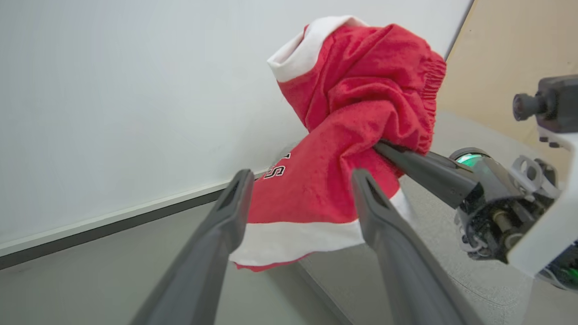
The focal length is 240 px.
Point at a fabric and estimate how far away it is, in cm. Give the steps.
Pixel: (358, 72)
Endpoints: (320, 250), (364, 23)
Span in pixels = √((364 − 320)² + (250 − 23)²) = 231 px
Actual span ≈ 17.4 cm
Distance = focal length × actual span / span in pixels = 240 × 17.4 / 231 = 18.1 cm
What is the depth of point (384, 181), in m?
0.176
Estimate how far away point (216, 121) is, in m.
0.695
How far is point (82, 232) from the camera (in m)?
0.583
